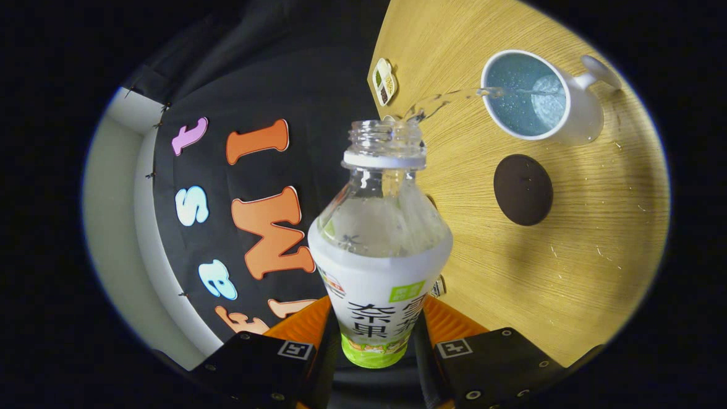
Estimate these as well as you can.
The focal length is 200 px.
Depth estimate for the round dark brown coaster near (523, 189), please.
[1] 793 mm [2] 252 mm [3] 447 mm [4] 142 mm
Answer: 2
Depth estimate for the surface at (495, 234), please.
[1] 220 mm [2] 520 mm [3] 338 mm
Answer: 3
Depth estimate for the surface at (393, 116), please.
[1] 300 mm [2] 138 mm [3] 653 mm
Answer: 3
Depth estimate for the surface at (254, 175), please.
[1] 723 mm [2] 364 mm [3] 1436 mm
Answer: 1
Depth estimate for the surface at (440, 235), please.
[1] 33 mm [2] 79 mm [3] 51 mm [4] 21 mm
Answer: 2
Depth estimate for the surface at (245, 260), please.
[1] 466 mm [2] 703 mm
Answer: 2
